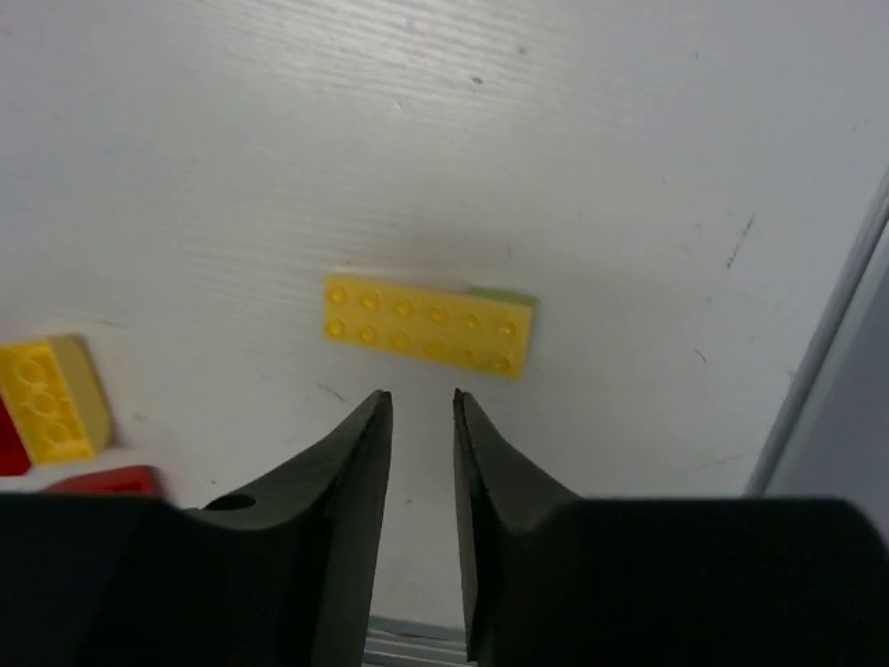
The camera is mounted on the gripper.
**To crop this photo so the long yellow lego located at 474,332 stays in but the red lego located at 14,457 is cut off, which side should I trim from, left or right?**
left

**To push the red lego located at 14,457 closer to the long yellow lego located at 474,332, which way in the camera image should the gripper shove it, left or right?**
right

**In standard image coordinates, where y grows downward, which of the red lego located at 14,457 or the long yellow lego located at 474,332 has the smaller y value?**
the long yellow lego

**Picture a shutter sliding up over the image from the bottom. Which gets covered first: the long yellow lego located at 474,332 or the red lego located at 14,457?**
the red lego

